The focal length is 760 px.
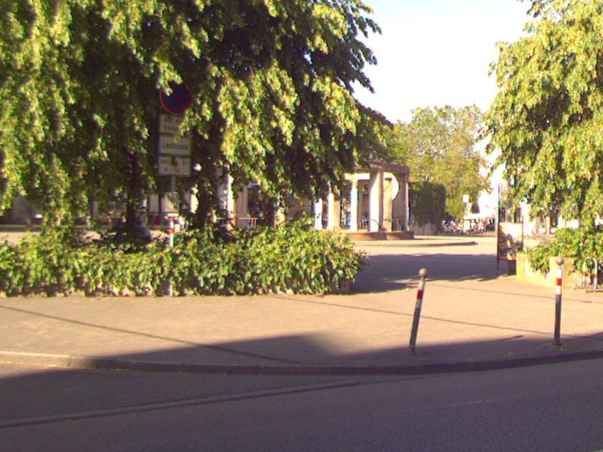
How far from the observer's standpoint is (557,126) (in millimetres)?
15905

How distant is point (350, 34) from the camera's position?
15.0 metres

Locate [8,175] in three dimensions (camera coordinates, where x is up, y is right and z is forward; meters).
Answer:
(0.79, -4.62, 13.52)

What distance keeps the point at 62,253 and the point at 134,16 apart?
4087 mm

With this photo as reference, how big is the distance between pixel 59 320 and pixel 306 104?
5.74m

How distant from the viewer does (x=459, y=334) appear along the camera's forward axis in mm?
9834

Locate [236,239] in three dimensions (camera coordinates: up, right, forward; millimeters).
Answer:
(-228, -1124, 14582)

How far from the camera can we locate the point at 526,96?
15.2 meters

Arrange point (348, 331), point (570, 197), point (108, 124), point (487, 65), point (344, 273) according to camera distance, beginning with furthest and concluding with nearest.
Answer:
point (487, 65), point (570, 197), point (344, 273), point (108, 124), point (348, 331)

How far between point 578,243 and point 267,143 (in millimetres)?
6729

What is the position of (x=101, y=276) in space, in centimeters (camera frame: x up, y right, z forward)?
(-84, -337, 1423)

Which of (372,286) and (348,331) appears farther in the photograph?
(372,286)

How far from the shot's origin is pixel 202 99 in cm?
1367

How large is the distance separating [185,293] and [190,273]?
47cm

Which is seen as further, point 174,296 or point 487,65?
point 487,65

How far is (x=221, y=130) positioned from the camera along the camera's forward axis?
13.7 meters

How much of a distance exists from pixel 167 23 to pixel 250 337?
6073 mm

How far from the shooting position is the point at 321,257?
1425cm

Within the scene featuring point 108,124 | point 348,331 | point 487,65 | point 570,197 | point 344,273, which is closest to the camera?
point 348,331

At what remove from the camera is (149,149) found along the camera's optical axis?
601 inches

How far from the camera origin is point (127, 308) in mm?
12012

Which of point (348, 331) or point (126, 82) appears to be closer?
point (348, 331)

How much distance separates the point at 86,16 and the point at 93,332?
609 centimetres
